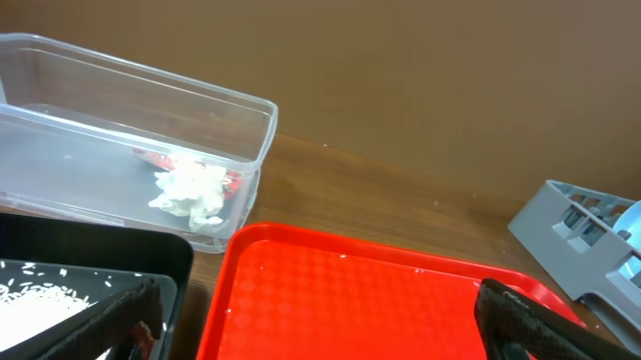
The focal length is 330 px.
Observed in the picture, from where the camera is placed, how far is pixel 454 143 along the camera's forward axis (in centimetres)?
61.6

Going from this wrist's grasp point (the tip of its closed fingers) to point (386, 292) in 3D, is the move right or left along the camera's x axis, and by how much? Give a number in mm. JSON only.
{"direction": "right", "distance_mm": 70}

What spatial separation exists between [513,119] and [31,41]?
0.727 metres

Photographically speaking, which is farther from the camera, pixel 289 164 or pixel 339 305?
pixel 289 164

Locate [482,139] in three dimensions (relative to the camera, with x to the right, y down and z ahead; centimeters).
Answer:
(30.5, -7.8, 61.0)

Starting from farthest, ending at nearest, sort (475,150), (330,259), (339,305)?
(475,150)
(330,259)
(339,305)

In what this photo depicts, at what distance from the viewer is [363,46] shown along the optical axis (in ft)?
1.741

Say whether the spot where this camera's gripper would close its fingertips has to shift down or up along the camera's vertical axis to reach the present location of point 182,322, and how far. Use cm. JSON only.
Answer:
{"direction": "down", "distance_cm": 7.7}

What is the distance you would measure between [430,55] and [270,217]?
1.237 ft

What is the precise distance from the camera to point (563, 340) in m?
0.062

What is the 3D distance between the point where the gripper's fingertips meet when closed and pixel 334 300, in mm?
232

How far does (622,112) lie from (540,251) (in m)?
0.322

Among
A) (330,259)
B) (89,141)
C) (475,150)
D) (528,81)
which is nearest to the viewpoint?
(89,141)

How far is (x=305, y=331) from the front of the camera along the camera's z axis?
0.275 meters

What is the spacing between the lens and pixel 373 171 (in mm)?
593

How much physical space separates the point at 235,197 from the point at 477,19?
47.1 centimetres

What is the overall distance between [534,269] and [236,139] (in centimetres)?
47.0

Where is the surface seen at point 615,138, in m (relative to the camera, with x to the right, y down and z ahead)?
(0.555, -0.080, 0.605)

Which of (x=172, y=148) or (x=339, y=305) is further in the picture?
(x=339, y=305)

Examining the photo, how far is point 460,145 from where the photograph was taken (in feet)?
2.029

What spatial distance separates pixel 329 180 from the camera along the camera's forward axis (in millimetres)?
517

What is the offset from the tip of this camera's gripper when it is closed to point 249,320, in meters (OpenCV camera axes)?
(-0.058, 0.082, 0.172)

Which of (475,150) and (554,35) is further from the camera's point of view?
(475,150)

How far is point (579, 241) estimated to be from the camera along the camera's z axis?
451 mm

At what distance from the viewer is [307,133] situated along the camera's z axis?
612 millimetres

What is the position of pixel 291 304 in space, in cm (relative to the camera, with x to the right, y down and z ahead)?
(-2.6, 11.2, 29.5)

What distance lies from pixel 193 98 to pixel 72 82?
15.7 cm
